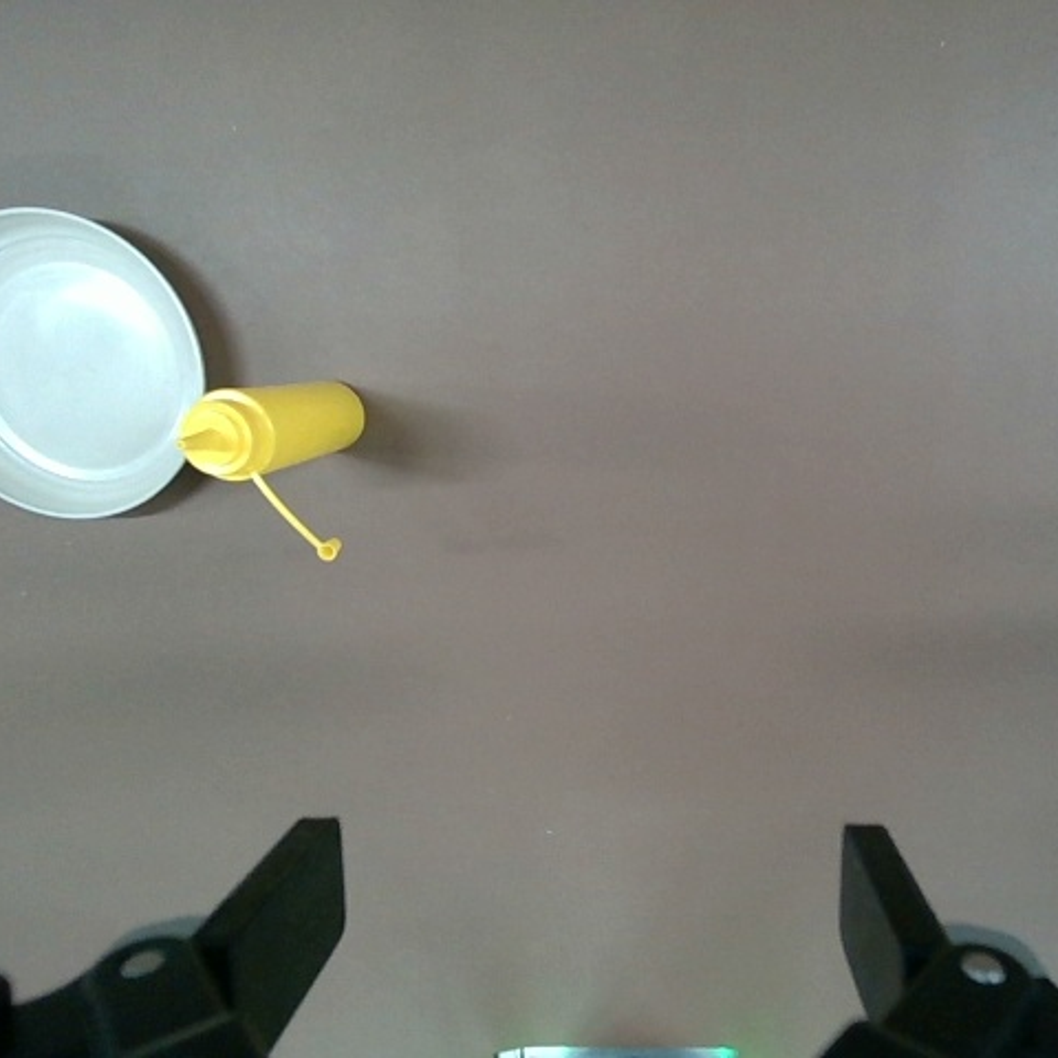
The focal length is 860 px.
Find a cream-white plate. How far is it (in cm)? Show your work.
Pixel: (73, 369)
Edges: (74, 217), (74, 516)
Size in the image = 516 − 217 = 299 px
True size ≈ 19.7 cm
Distance = focal length × true size / size in the image = 860 × 19.7 / 299 = 56.7 cm
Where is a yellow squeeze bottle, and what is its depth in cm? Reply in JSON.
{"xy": [241, 435], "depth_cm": 42.5}
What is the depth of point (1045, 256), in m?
0.537
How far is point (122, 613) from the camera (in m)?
0.616
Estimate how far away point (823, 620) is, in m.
0.597
